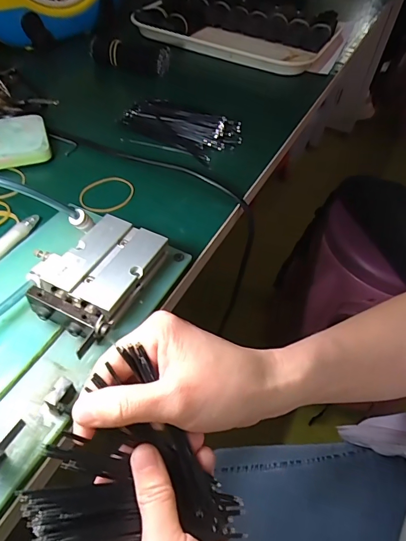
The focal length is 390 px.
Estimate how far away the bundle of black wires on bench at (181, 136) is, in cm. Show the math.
Endpoints: (127, 109), (237, 146)
Actual span ≈ 12.7 cm
Span in pixels = √((237 − 127)² + (146 − 109)²) = 116 px
Distance = focal length × actual span / span in pixels = 390 × 12.7 / 116 = 42.7 cm
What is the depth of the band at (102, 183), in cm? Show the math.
Endpoints: (79, 204), (134, 186)
Actual span ≈ 5.2 cm
Span in pixels = √((134 − 79)² + (204 − 186)²) = 58 px
Distance = focal length × actual span / span in pixels = 390 × 5.2 / 58 = 35.0 cm
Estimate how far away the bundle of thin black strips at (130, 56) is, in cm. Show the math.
Endpoints: (90, 49), (169, 64)
Actual span ≈ 11.0 cm
Span in pixels = √((169 − 90)² + (64 − 49)²) = 80 px
Distance = focal length × actual span / span in pixels = 390 × 11.0 / 80 = 53.6 cm
